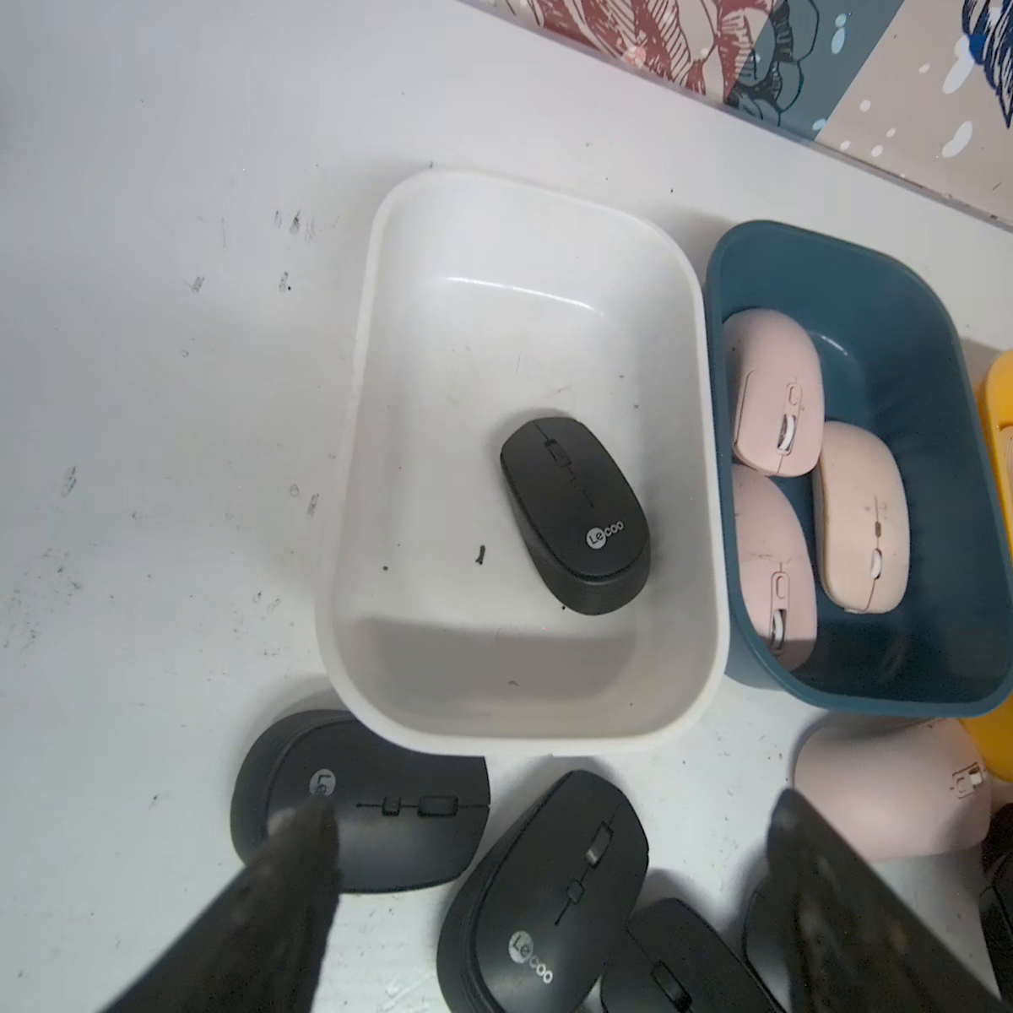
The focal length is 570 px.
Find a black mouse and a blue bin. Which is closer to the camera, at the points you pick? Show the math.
Black mouse: pixel (410, 799), depth: about 22.1 cm
Blue bin: pixel (928, 659), depth: about 30.9 cm
Comparison: 22.1 < 30.9
Answer: black mouse
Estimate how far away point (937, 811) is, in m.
0.268
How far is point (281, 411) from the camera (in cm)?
28.1
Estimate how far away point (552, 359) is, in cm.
32.8
